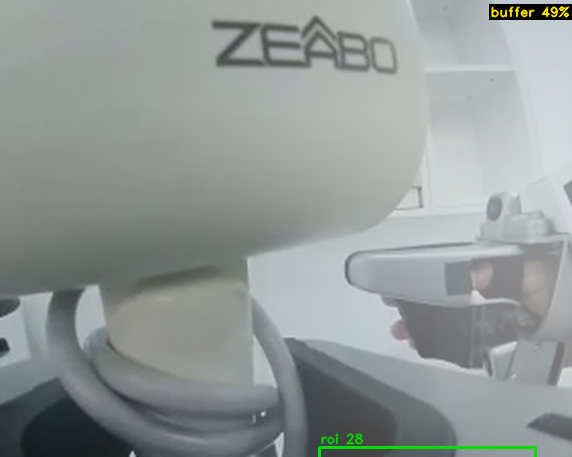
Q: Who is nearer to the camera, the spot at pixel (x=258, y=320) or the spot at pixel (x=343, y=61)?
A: The spot at pixel (x=343, y=61)
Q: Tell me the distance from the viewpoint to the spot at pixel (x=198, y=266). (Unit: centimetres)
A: About 7.3cm
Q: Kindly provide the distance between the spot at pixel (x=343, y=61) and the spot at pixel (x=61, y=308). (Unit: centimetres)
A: About 9.7cm
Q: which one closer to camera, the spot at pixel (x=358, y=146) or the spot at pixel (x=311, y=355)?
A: The spot at pixel (x=358, y=146)
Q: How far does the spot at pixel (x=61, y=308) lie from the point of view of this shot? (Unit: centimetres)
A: About 7.0cm
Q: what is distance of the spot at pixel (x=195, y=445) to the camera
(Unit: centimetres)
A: About 7.5cm
